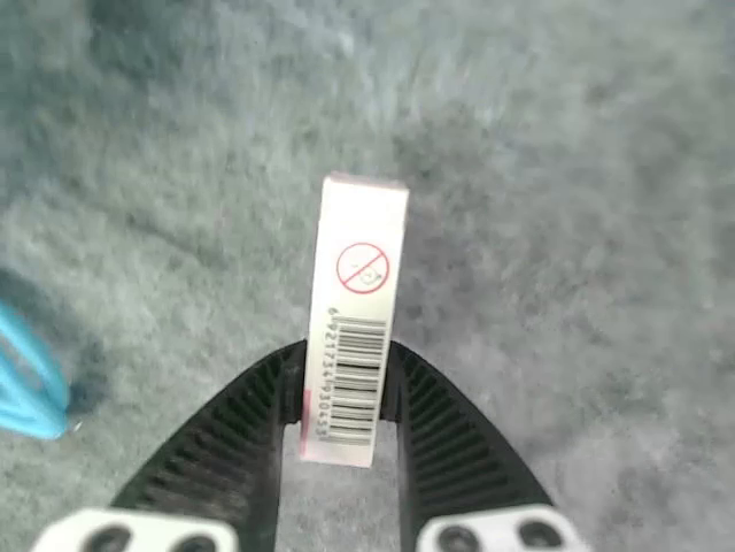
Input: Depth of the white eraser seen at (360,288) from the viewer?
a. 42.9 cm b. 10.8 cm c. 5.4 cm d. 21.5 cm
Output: b
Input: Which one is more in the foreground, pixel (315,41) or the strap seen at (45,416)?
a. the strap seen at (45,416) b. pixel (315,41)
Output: b
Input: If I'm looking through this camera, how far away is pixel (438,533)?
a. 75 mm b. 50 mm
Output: a
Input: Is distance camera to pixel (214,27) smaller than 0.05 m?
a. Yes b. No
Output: b
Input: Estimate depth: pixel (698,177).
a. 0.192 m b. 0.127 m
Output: b
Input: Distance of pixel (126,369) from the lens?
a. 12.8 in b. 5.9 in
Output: b
